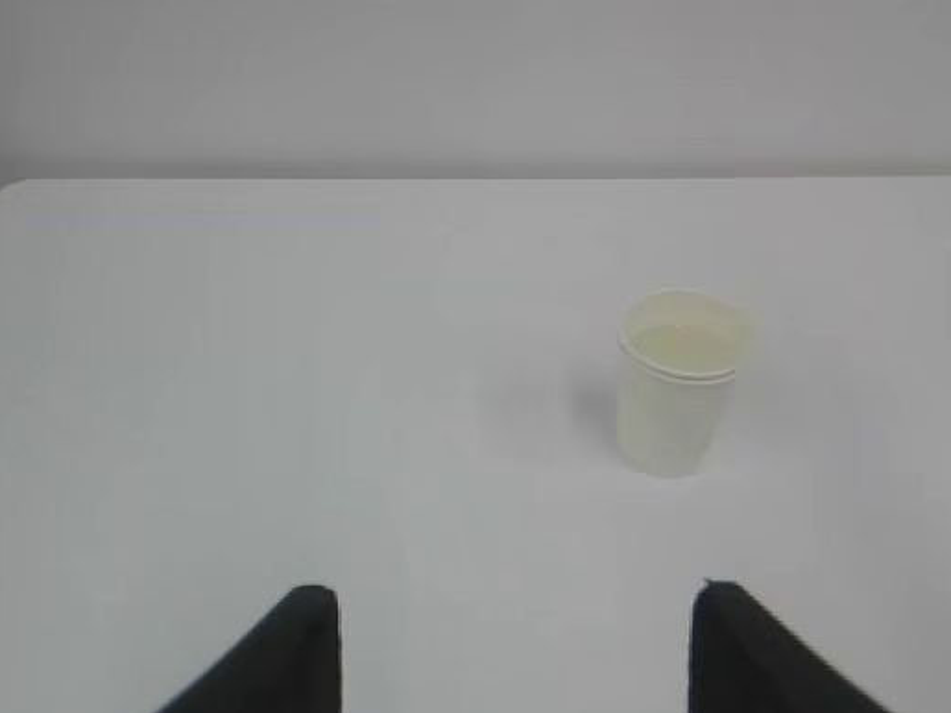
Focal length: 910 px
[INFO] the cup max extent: 10.1 centimetres
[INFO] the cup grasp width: 5.6 centimetres
